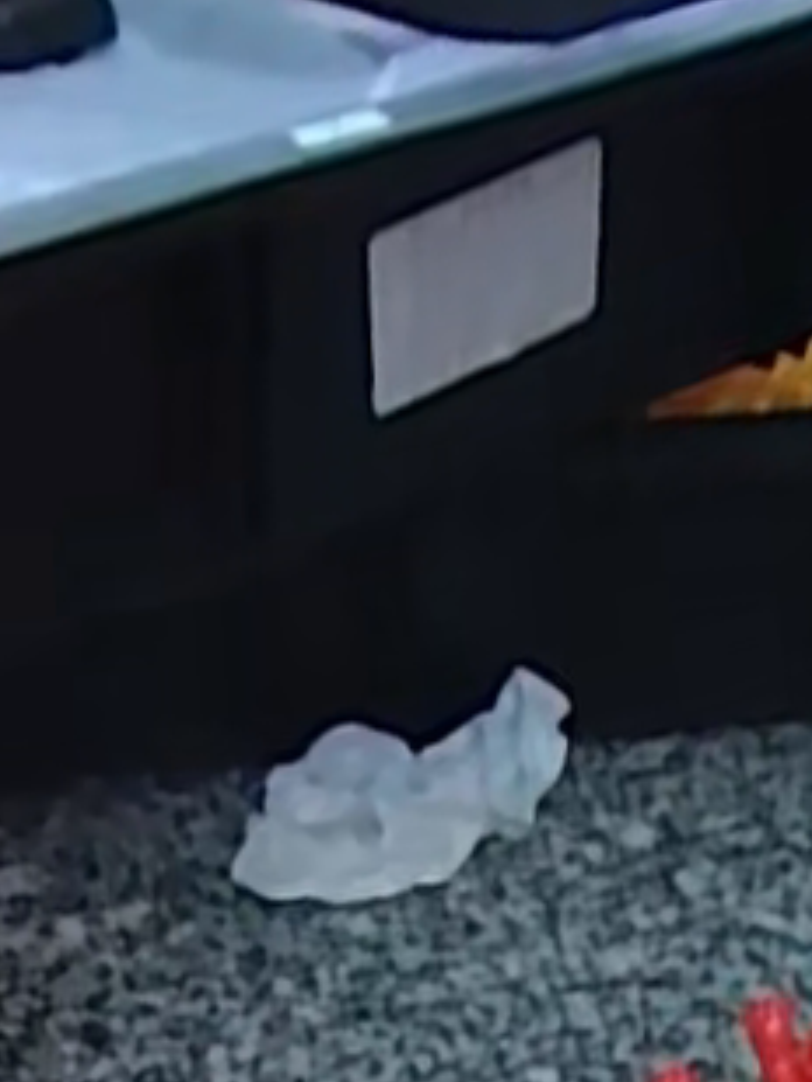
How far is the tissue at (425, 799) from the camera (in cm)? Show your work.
Edges: (235, 854), (569, 748)
Real size ≈ 8.3 cm
Size in pixels = √((569 − 235)² + (854 − 748)²) = 350 px
Focal length ≈ 2150 px
Distance from the camera = focal length × real size ÷ size in pixels = 2150 × 8.3 ÷ 350 = 51.0 cm
